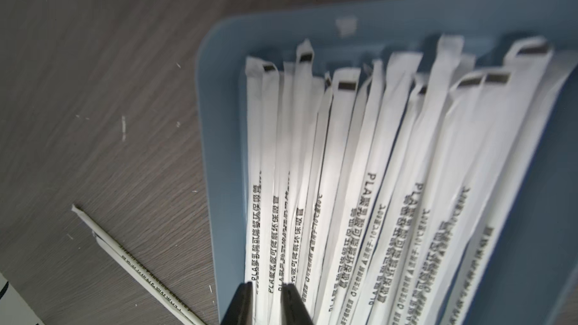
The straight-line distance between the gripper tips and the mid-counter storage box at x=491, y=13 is 0.145 meters.
